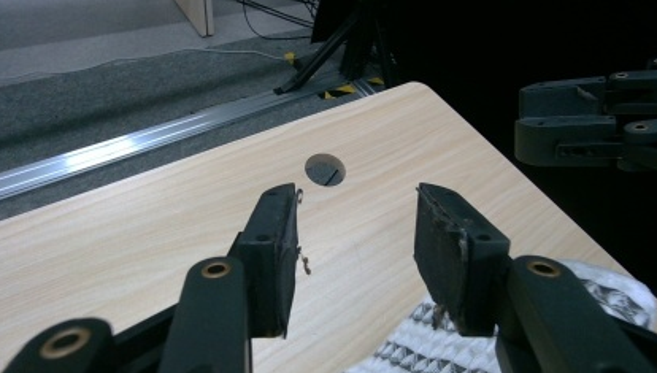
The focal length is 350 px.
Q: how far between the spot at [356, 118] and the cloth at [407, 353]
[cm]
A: 29.8 cm.
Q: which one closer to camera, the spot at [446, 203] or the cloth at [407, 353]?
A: The spot at [446, 203].
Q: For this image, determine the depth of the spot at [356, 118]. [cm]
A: 47.4 cm.
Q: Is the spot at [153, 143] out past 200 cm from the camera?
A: Nope.
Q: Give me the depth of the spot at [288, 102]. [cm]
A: 136.5 cm.
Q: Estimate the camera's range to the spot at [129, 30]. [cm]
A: 141.5 cm.
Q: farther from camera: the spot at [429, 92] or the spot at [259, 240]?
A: The spot at [429, 92].
